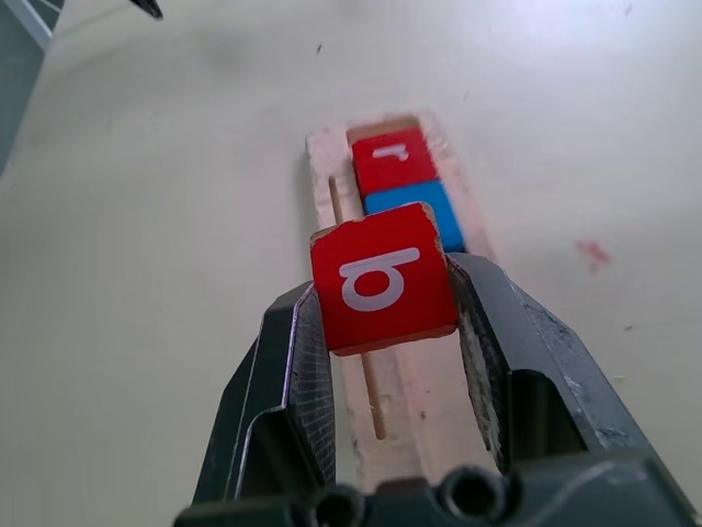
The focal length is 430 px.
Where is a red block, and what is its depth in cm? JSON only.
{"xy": [378, 266], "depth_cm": 10.0}
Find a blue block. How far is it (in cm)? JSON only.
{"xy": [430, 192], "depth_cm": 17.0}
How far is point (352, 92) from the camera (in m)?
0.23
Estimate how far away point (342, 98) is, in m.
0.23
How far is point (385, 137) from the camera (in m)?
0.19
